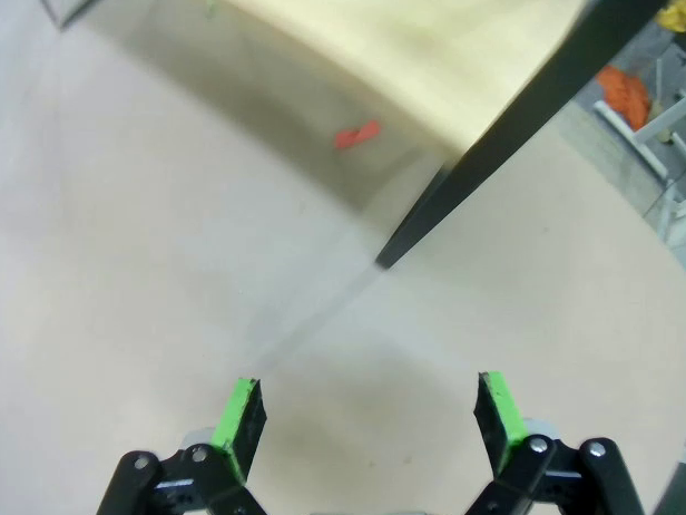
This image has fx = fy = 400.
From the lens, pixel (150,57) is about 298 mm away.
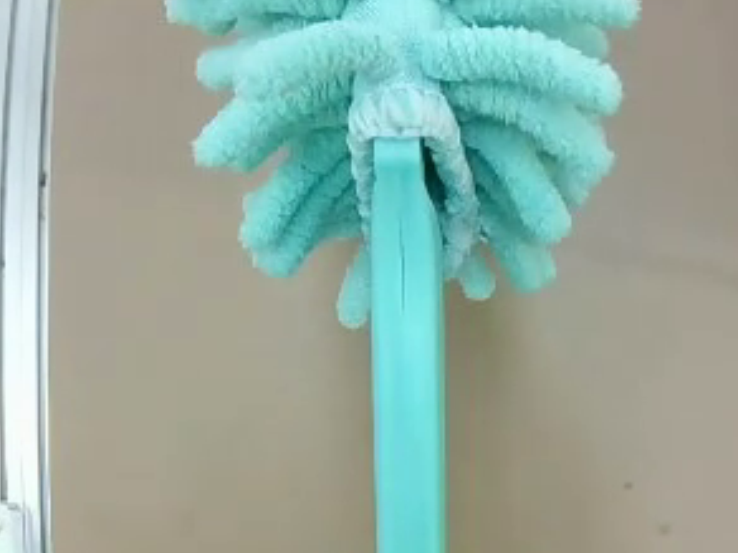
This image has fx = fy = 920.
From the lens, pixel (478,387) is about 406 mm away.
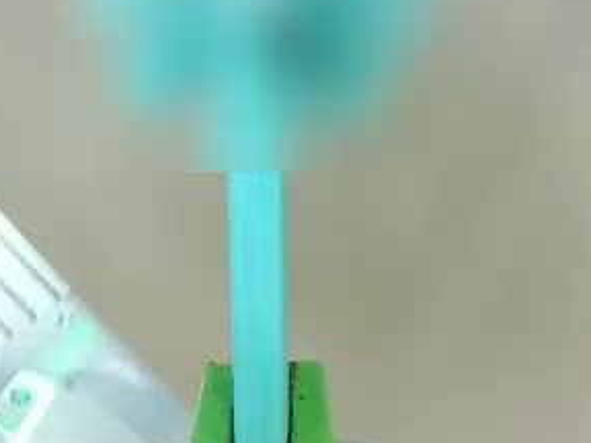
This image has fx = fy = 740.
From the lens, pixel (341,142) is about 341 mm away.
